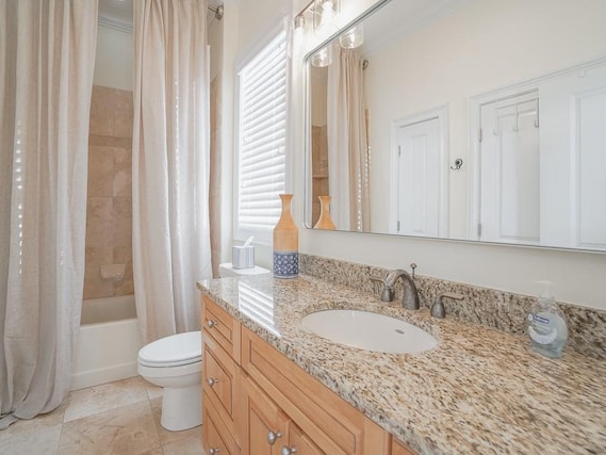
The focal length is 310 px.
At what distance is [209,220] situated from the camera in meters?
2.30

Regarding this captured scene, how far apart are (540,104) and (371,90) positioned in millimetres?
606

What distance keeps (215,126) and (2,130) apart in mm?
1265

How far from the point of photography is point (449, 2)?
97cm

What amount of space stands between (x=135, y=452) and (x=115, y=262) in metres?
1.64

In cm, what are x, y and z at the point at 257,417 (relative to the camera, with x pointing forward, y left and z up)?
(86, 13, -54)

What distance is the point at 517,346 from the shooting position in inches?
27.7

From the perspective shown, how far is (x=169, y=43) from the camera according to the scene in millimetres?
2126

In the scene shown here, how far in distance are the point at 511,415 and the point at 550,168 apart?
581 mm

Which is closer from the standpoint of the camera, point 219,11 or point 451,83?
point 451,83

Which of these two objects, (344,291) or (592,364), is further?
(344,291)

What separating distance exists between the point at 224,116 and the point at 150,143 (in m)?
0.61

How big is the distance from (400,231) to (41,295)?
2.03 m

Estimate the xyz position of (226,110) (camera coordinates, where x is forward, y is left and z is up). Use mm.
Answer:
(2354, 599, 910)

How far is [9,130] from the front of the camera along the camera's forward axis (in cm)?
169

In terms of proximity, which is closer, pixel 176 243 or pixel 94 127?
pixel 176 243

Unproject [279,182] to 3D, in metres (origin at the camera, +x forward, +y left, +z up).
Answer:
(1.89, 0.15, 0.28)

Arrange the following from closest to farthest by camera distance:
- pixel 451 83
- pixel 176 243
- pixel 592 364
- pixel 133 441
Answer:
pixel 592 364
pixel 451 83
pixel 133 441
pixel 176 243

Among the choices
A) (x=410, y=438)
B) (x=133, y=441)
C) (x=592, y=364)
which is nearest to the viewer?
(x=410, y=438)

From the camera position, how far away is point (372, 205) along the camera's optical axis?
122 cm

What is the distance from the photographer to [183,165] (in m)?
2.12

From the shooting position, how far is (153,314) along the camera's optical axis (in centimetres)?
204

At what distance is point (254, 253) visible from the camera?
1.90m
